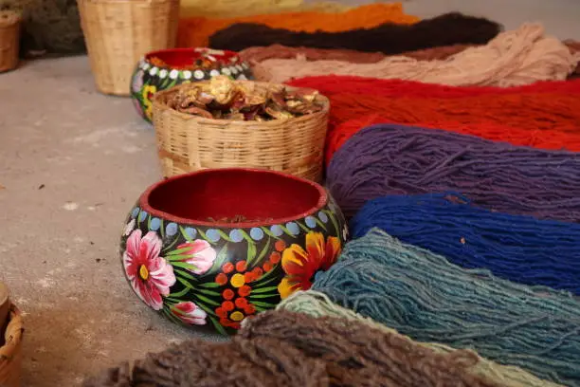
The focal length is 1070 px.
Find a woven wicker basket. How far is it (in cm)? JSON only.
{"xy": [240, 139], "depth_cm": 132.4}
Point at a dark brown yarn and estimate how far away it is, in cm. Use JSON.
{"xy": [366, 38], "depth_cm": 203.7}
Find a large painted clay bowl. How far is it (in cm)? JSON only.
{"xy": [228, 244], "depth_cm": 106.0}
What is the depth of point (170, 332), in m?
1.120
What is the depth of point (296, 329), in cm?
90.6
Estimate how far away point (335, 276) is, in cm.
101.2
